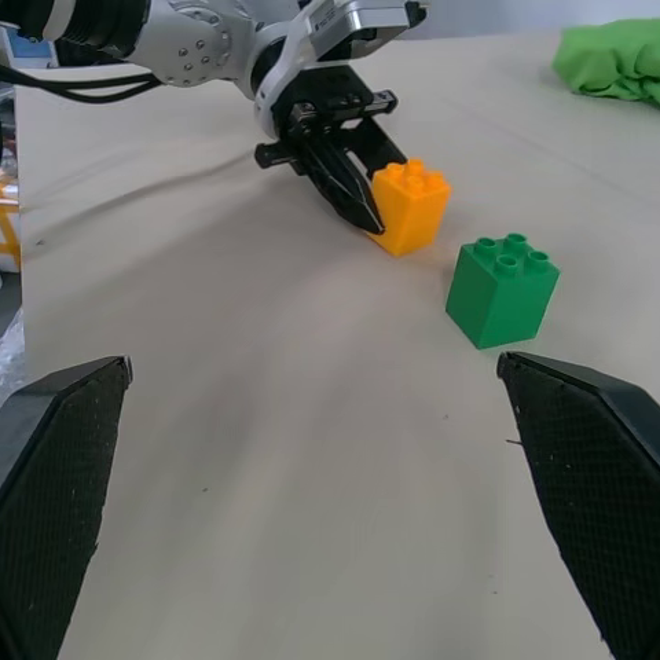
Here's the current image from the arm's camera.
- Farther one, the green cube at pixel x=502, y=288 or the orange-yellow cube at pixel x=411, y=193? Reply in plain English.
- Of the green cube at pixel x=502, y=288 and the orange-yellow cube at pixel x=411, y=193, the more remote from the camera is the orange-yellow cube.
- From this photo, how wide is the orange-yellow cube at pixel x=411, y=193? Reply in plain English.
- To fit around the orange-yellow cube at pixel x=411, y=193, the fingers should spread 37mm.
